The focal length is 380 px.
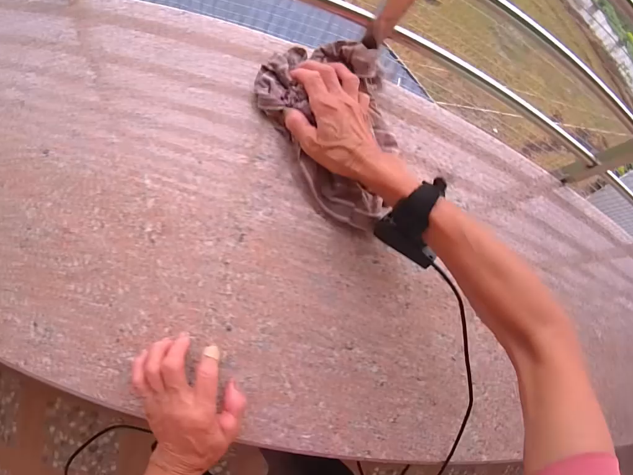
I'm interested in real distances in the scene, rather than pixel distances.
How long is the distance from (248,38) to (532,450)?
508 mm

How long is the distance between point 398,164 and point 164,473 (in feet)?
1.265

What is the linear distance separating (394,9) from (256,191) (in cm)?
25.6

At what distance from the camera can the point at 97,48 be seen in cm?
36.3

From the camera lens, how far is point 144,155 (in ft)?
1.188

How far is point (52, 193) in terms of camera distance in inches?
12.88

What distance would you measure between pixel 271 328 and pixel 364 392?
128 mm

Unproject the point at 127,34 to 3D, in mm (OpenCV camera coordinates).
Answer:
(-228, -251, 378)

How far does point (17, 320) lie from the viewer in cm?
29.2

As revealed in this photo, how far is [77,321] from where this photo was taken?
31.5 centimetres

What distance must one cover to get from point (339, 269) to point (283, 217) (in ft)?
0.262

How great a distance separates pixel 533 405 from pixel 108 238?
39.9 centimetres

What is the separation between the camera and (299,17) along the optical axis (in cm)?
43.4

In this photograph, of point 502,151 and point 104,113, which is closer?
point 104,113

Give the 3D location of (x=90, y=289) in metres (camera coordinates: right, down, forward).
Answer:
(-0.221, 0.050, 0.325)

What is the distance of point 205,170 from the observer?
1.252 ft

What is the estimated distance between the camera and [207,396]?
307 millimetres

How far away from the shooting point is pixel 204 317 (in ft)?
1.173

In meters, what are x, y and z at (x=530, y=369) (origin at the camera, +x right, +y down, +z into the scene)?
(0.163, 0.098, 0.243)
